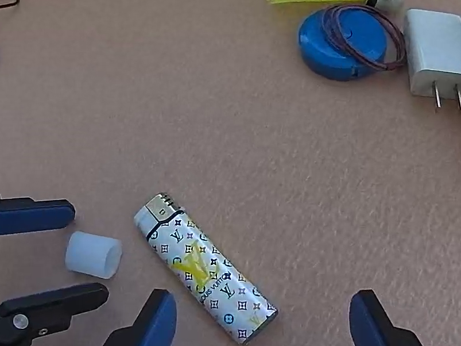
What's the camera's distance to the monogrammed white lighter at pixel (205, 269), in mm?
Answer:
The monogrammed white lighter at pixel (205, 269) sits about 155 mm away.
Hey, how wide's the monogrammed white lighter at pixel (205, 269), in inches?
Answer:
Probably around 0.9 in.
